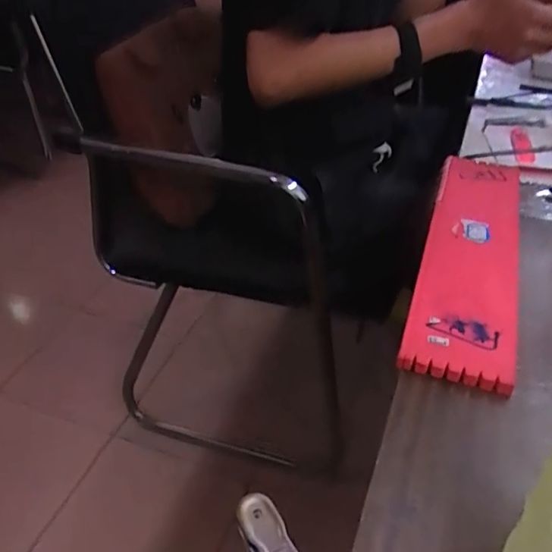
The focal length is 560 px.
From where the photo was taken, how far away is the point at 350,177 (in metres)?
0.82

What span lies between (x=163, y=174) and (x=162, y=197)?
0.07 meters

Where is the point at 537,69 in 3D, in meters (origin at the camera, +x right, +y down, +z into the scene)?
(0.420, -0.331, 0.905)

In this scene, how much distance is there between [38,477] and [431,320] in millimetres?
1222

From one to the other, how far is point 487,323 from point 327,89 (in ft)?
1.35

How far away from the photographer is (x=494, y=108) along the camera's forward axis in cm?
79.1

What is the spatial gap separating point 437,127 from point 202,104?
38.8 centimetres

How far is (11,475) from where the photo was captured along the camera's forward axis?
1.34 meters

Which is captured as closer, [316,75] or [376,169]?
[316,75]

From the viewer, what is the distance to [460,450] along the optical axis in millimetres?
352

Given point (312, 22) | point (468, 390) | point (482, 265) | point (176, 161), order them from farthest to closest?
point (176, 161)
point (312, 22)
point (482, 265)
point (468, 390)

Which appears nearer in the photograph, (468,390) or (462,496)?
(462,496)

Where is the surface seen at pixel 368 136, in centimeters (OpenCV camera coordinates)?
(13.8, -20.8, 84.0)

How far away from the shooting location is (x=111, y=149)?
0.80m

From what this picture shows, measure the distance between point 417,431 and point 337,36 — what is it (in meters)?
0.48

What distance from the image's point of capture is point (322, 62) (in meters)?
0.68

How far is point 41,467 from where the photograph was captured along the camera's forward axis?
1.33 m

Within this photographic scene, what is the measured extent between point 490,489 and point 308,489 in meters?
0.99

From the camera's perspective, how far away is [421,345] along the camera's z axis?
16.22 inches

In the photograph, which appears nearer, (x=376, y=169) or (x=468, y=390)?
(x=468, y=390)

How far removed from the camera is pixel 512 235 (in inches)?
20.81

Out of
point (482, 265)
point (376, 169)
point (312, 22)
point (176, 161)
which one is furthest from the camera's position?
point (376, 169)

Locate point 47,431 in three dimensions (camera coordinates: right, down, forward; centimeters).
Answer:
(-53.3, 36.3, 131.7)
